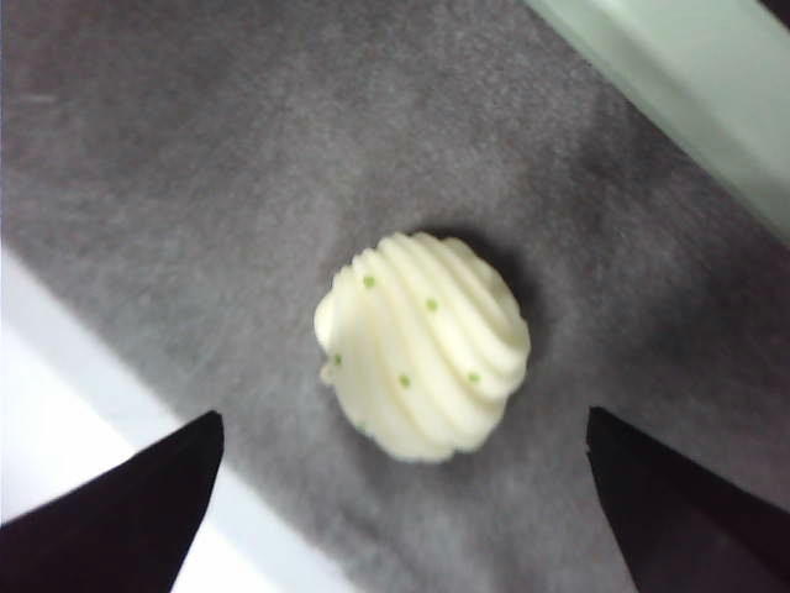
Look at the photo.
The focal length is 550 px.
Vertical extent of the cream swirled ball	3 cm
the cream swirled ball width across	6 cm
